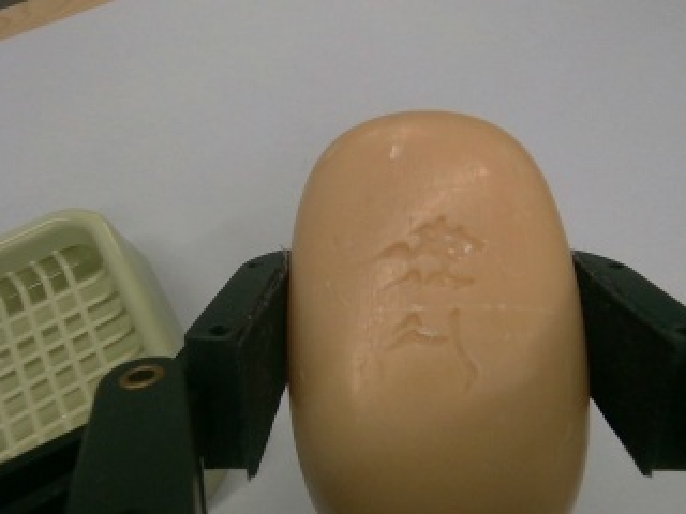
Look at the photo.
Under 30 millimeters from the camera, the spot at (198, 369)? No
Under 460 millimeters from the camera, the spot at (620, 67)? Yes
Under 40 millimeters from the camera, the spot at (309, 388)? No
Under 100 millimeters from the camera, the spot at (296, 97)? No
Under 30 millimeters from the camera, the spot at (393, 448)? No
